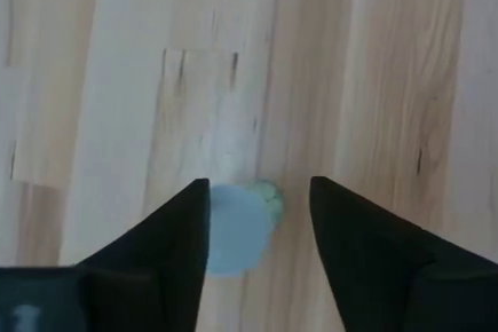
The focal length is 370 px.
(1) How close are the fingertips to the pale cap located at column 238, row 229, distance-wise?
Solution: 12 mm
